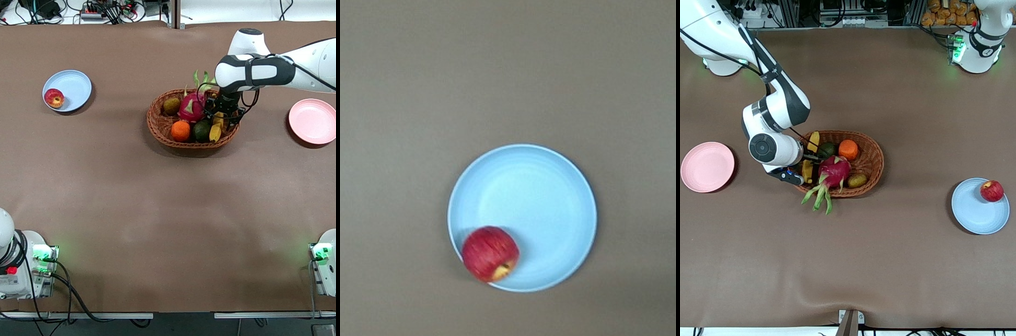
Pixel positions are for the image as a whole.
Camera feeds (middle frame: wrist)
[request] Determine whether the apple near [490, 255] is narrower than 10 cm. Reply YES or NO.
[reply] YES
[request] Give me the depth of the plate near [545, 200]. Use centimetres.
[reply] That's 58.7 cm.
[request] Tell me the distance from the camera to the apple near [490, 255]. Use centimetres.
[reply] It's about 53.4 cm away.
